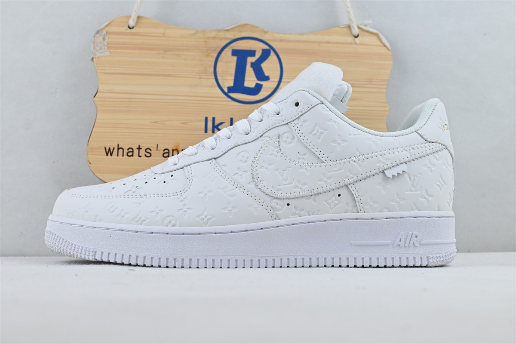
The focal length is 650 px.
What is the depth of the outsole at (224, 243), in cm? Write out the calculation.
Edges: (46, 240), (454, 240)
True size ≈ 30.3 cm
Size in the image = 454 - 46 = 408 px
Depth = focal length · true size / size in the image = 650 · 30.3 / 408 = 48.3 cm
